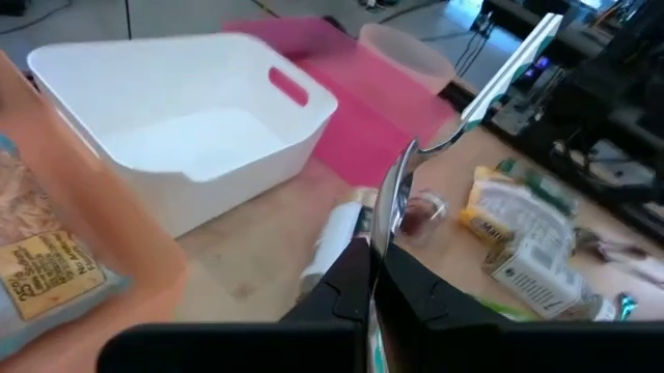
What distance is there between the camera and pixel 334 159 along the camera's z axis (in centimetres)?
36.3

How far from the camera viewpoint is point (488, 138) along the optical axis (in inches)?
22.59

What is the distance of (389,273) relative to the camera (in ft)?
0.260

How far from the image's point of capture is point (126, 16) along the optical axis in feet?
6.730

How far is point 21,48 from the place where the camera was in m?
1.552

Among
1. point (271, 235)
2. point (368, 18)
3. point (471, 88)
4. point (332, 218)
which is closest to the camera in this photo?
point (332, 218)

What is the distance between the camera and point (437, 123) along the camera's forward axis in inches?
16.87

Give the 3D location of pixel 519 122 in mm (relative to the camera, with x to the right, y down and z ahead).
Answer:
(340, -124, 616)

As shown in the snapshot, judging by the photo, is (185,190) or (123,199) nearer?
(123,199)

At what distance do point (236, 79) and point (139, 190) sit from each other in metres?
0.201

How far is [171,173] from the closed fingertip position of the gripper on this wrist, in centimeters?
13.7

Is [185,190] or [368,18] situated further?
[368,18]

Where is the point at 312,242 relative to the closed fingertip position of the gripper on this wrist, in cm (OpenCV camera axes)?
(-2.9, 2.7, 18.2)

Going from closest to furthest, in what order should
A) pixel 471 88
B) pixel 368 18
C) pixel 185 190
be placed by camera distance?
pixel 185 190 < pixel 471 88 < pixel 368 18

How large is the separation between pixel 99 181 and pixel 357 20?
3.798m

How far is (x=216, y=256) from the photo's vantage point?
0.252 meters

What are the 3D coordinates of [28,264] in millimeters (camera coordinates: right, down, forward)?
(-151, 37, 164)

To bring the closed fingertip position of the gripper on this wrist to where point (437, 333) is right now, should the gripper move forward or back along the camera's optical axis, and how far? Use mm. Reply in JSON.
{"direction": "back", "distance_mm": 56}

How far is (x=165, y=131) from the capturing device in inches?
12.57

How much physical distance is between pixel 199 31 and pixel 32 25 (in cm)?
86.9

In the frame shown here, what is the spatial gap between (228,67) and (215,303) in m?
0.235

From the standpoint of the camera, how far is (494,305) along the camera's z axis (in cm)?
30.9

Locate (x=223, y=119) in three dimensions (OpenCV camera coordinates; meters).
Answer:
(-0.119, -0.075, 0.359)

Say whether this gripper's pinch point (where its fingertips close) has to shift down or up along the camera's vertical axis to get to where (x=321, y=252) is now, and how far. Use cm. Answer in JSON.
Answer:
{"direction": "down", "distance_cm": 2.4}

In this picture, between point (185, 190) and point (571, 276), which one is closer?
point (185, 190)

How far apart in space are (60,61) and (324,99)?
0.200 metres

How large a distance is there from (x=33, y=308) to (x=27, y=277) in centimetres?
1.6
